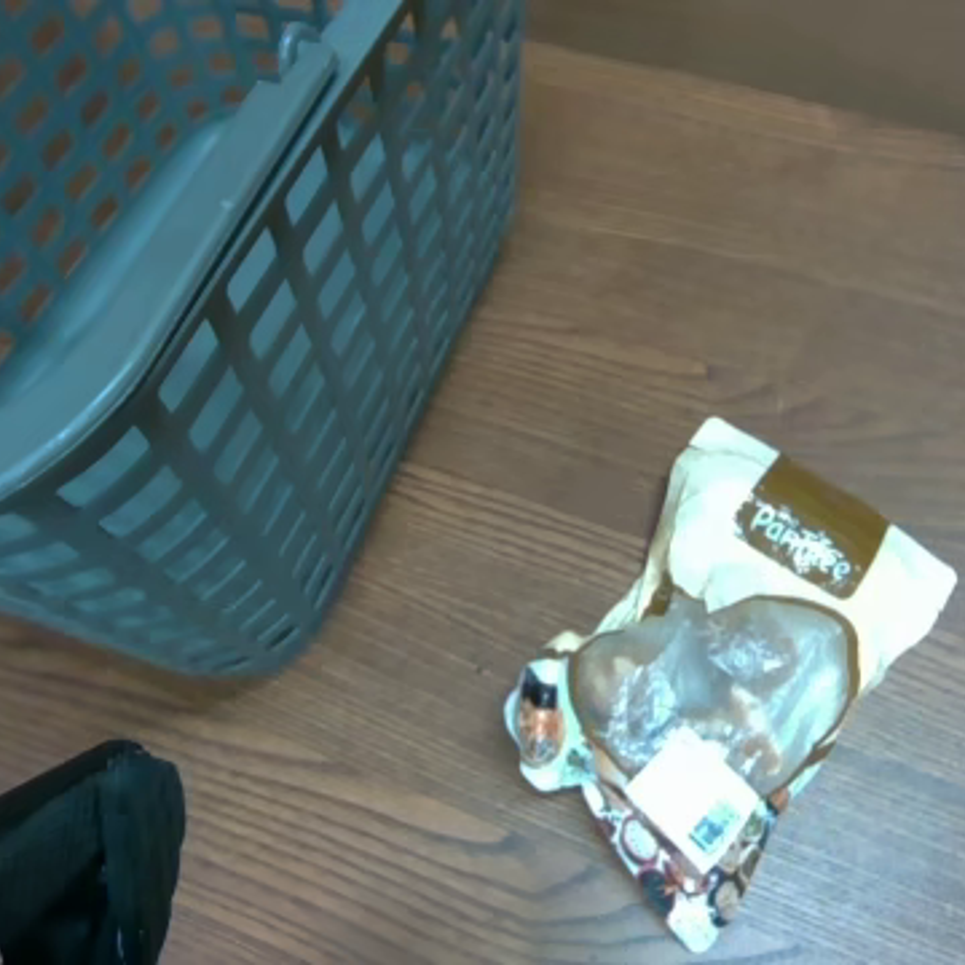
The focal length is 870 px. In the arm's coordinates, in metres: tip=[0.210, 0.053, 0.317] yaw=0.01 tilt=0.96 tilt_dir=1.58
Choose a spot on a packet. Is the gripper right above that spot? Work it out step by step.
Packet: pixel (676, 711)
Where the gripper would land: (571, 922)
Offset right in the picture ≈ 0.046 m
Offset up in the picture ≈ 0.084 m
Picture right, in the arm's axes = (cos(yaw), sin(yaw)) = (cos(0.01), sin(0.01)) = (1.000, 0.010)
Picture up, in the arm's axes = (-sin(yaw), cos(yaw)) = (-0.010, 1.000)
Move = offset right × picture right + offset up × picture up = 0.046 × (1.000, 0.010) + 0.084 × (-0.010, 1.000) = (0.045, 0.084) m
New position = tip + move = (0.210, 0.053) + (0.045, 0.084) = (0.255, 0.137) m
Length of the move = √(0.045² + 0.084²) = 0.095 m
Lined up (within 0.02 m)? 0.095 ≥ 0.02, so no
